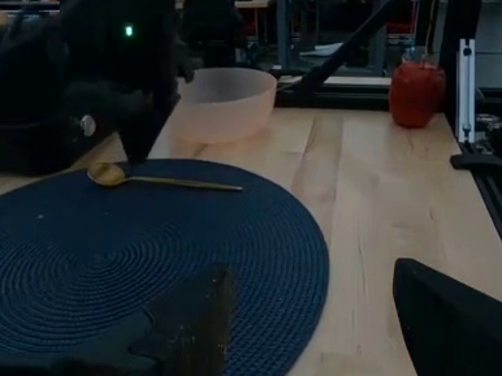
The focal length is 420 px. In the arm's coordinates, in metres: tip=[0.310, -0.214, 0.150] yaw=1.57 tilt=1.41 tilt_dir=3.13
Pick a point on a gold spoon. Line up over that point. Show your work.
Gold spoon: pixel (105, 173)
Going straight down, the gripper lands: below the picture
Gap right in the picture ≈ -0.204 m
Gap up in the picture ≈ 0.349 m
Picture right, in the arm's axes = (cos(yaw), sin(yaw)) = (cos(1.57), sin(1.57)) = (0.001, 1.000)
Picture up, in the arm's axes = (-sin(yaw), cos(yaw)) = (-1.000, 0.001)
Move = gap right × picture right + gap up × picture up = -0.204 × (0.001, 1.000) + 0.349 × (-1.000, 0.001) = (-0.349, -0.204) m
Goal = tip + move = (0.310, -0.214) + (-0.349, -0.204) = (-0.039, -0.418) m
Length of the move = √((-0.349)² + (-0.204)²) = 0.404 m
Already lined up (within 0.02 m)? 0.404 ≥ 0.02, so no
